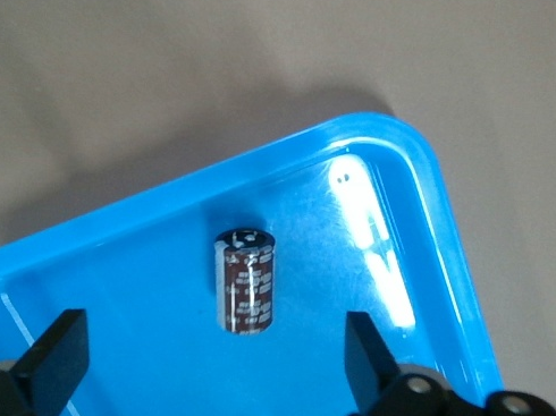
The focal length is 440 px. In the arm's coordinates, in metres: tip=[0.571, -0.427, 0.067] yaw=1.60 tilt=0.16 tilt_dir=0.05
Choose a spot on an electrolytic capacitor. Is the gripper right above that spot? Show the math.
Electrolytic capacitor: pixel (243, 282)
Spot straight below the gripper: (221, 275)
Error right in the picture: about 0.011 m
Error up in the picture: about -0.003 m
Picture right, in the arm's axes = (cos(yaw), sin(yaw)) = (cos(1.60), sin(1.60)) = (-0.029, 1.000)
Picture up, in the arm's axes = (-sin(yaw), cos(yaw)) = (-1.000, -0.029)
Move = error right * picture right + error up * picture up = 0.011 * (-0.029, 1.000) + (-0.003) * (-1.000, -0.029) = (0.003, 0.011) m
Goal = tip + move = (0.571, -0.427) + (0.003, 0.011) = (0.574, -0.416) m
Length of the move = sqrt(0.003^2 + 0.011^2) = 0.011 m
Lined up (within 0.02 m)? 0.011 < 0.02, so yes
